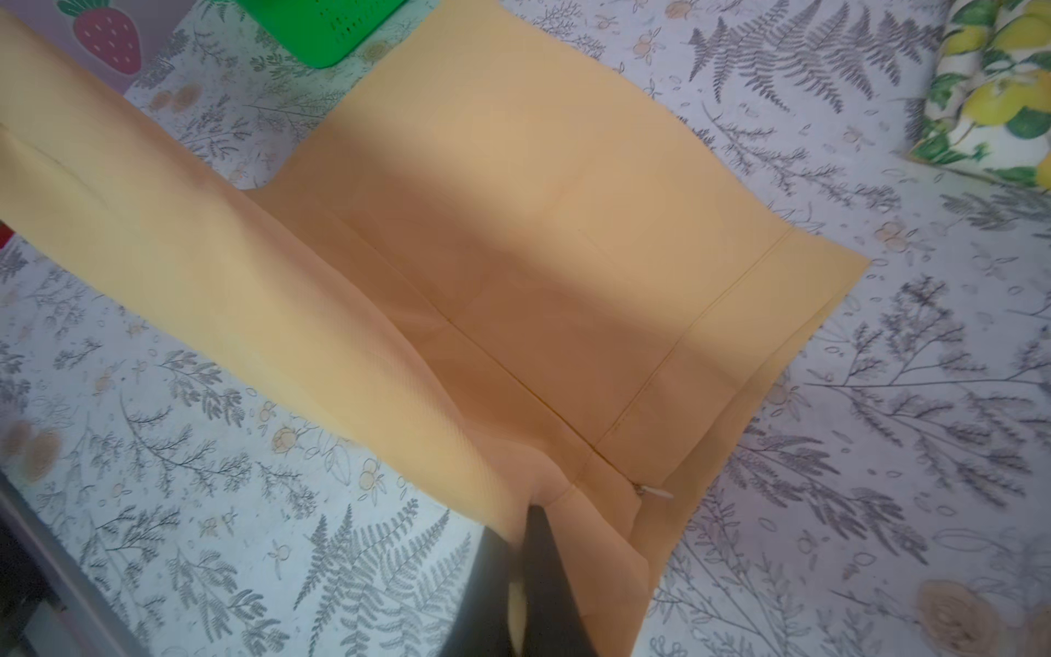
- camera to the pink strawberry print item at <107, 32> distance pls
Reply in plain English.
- Roughly 18.6 inches.
